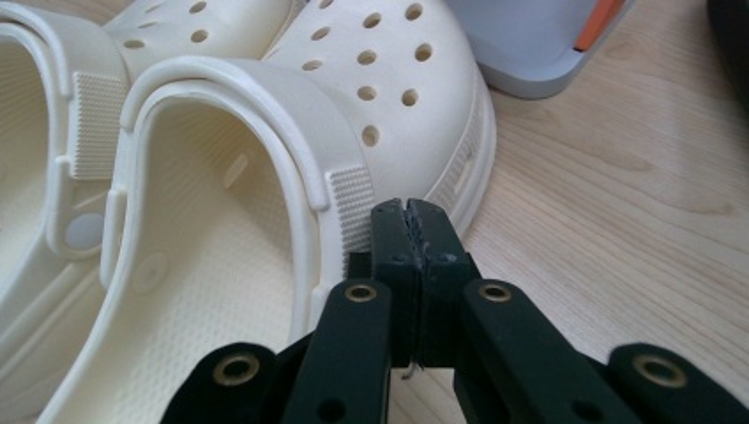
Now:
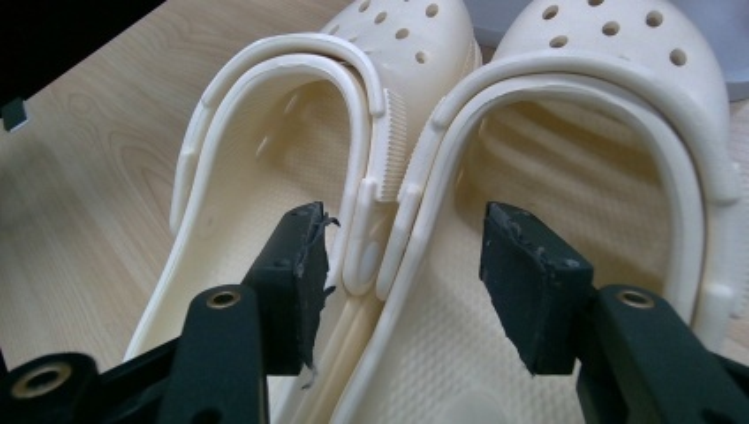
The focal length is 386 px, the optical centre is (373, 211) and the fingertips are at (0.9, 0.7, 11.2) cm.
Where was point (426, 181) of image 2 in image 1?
[127, 181]
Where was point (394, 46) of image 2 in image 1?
[180, 20]
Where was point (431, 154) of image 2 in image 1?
[126, 155]
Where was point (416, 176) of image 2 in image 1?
[119, 175]
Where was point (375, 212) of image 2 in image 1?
[77, 188]
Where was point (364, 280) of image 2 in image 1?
[81, 246]
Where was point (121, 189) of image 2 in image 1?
out of view
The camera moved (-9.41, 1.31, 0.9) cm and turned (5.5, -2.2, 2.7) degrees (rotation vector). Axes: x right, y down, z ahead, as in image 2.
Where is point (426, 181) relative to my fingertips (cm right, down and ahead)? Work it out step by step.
Match in image 1: (127, 181)
Lens distortion: small
With the camera's turn undone = (127, 181) rotated by (-5.5, 2.2, -2.7) degrees = (147, 229)
Disparity in x = 147 - 426 = -279 px
Pixels from centre = 147 - 373 = -226 px
Depth = (focal length * move right - pixels from centre * move ahead) / disparity = (386 * (-9.41) - (-226) * 0.9) / (-279) = (-3632.26 - (-203.4)) / (-279) = -3428.86 / (-279) = 12.3 cm
Right of the camera = (x - centre x) * depth / focal length = (426 - 373) * 12.3 / 386 = 1.7 cm
Down from the camera = (y - centre y) * depth / focal length = (181 - 211) * 12.3 / 386 = -1.0 cm
From the fingertips = (right, down, depth) - fingertips = (1.7, -1.0, 12.3) - (0.9, 0.7, 11.2) = (0.8, -1.7, 1.1) cm
Between the fingers? no
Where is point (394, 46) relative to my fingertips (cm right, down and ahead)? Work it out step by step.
Match in image 1: (180, 20)
Lens distortion: small
With the camera's turn undone = (180, 20) rotated by (-5.5, 2.2, -2.7) degrees = (198, 75)
Disparity in x = 198 - 394 = -196 px
Pixels from centre = 198 - 373 = -175 px
Depth = (focal length * move right - pixels from centre * move ahead) / disparity = (386 * (-9.41) - (-175) * 0.9) / (-196) = (-3632.26 - (-157.5)) / (-196) = -3474.76 / (-196) = 17.7 cm
Right of the camera = (x - centre x) * depth / focal length = (394 - 373) * 17.7 / 386 = 1.0 cm
Down from the camera = (y - centre y) * depth / focal length = (46 - 211) * 17.7 / 386 = -7.6 cm
From the fingertips = (right, down, depth) - fingertips = (1.0, -7.6, 17.7) - (0.9, 0.7, 11.2) = (0.1, -8.3, 6.5) cm
Between the fingers? no
